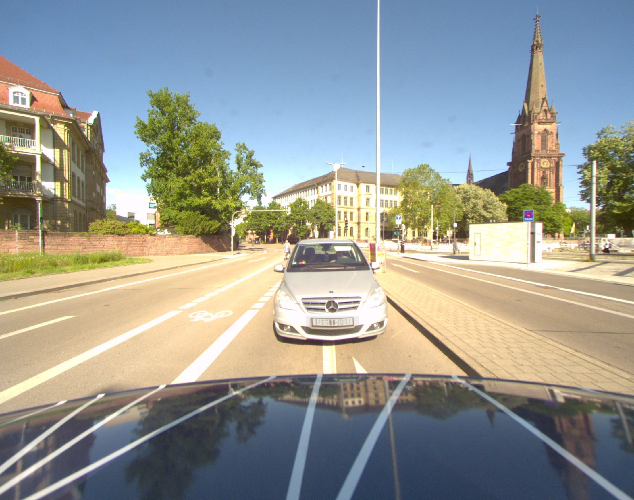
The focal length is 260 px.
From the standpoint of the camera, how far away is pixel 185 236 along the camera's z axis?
29777mm

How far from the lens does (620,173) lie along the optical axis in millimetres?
40544

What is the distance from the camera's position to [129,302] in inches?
307

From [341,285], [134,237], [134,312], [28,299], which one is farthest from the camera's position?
[134,237]

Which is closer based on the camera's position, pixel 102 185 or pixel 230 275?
pixel 230 275

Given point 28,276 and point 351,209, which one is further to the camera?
point 351,209

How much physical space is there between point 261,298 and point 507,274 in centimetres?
1193

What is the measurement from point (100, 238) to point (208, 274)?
1594 centimetres

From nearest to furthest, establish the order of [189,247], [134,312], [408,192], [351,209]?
1. [134,312]
2. [189,247]
3. [408,192]
4. [351,209]

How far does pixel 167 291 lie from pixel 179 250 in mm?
22284

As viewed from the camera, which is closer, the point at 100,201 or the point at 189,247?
the point at 189,247

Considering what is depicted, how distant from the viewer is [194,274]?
14453mm

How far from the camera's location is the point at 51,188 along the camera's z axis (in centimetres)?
2951

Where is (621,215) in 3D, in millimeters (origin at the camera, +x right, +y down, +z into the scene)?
(47300, -5402, 39775)

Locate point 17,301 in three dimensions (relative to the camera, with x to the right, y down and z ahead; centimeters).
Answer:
(-919, 158, 820)

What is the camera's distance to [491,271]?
14.1 metres

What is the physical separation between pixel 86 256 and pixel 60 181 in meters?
19.3

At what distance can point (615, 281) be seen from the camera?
10.6 metres

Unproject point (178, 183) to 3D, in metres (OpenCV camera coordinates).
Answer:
(-19.00, -9.23, 36.04)

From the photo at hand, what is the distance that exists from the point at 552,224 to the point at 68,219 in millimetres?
107391

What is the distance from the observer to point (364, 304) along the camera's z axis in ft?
12.0

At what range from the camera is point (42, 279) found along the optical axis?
11598 millimetres

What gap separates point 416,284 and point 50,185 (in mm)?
39856
